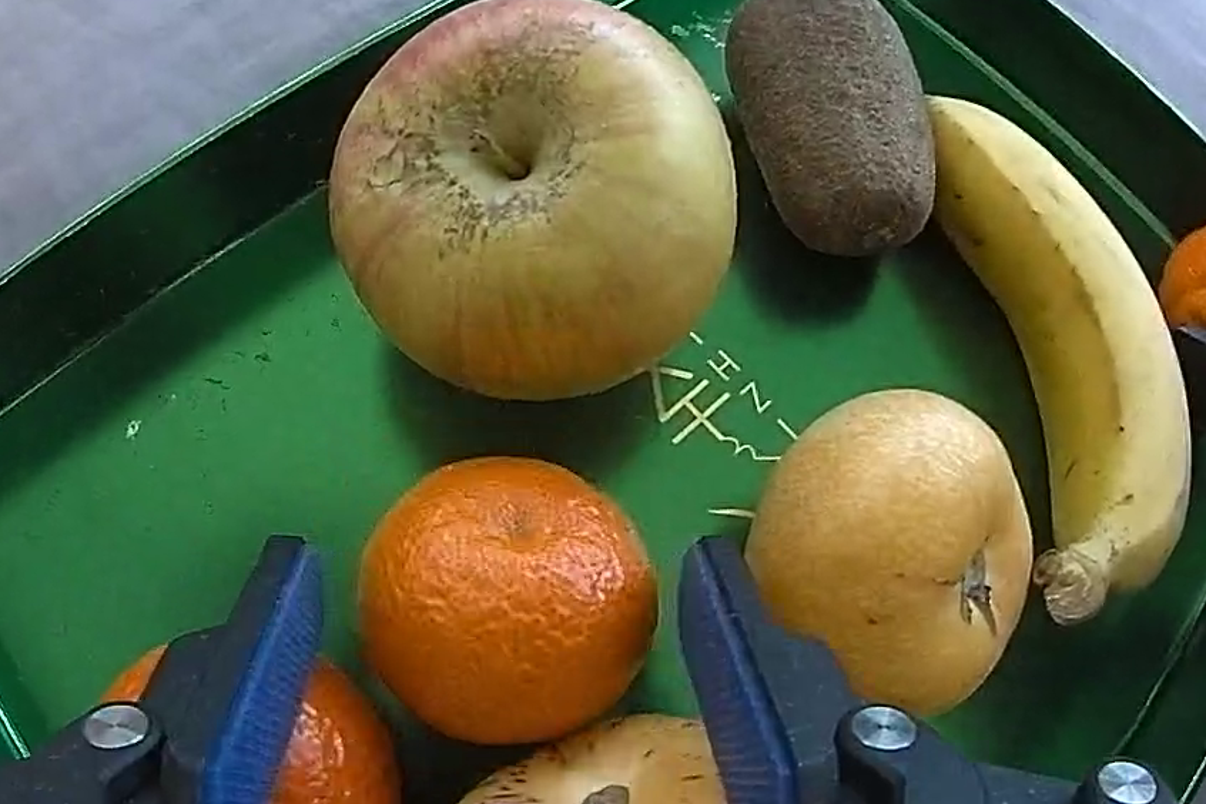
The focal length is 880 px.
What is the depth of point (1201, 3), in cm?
23.7
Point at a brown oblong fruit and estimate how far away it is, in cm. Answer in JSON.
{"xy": [831, 129], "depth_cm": 16.3}
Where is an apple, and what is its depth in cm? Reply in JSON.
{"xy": [532, 193], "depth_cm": 12.6}
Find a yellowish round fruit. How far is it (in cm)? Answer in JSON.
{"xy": [895, 549], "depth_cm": 11.2}
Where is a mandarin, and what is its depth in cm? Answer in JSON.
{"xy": [506, 599], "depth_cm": 11.4}
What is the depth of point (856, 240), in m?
0.17
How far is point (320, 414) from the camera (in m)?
0.16
